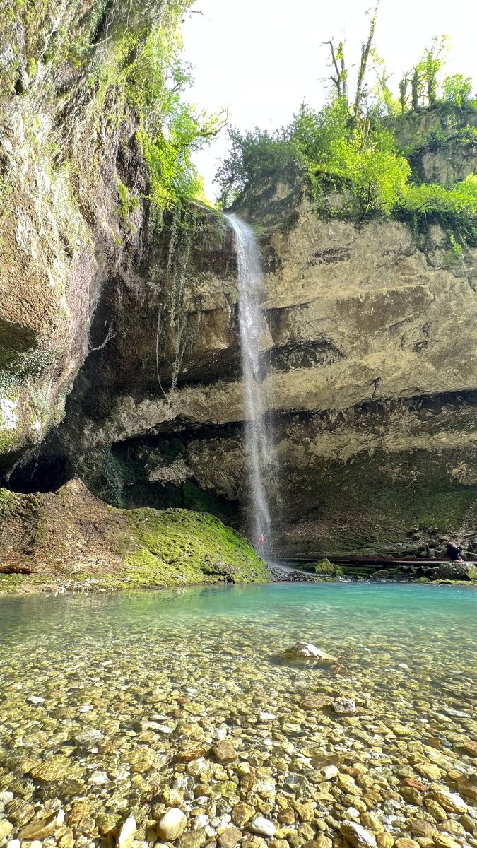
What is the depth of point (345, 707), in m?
1.96
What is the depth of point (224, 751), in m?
1.58
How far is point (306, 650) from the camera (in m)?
2.76
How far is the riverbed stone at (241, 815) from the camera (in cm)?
125.2
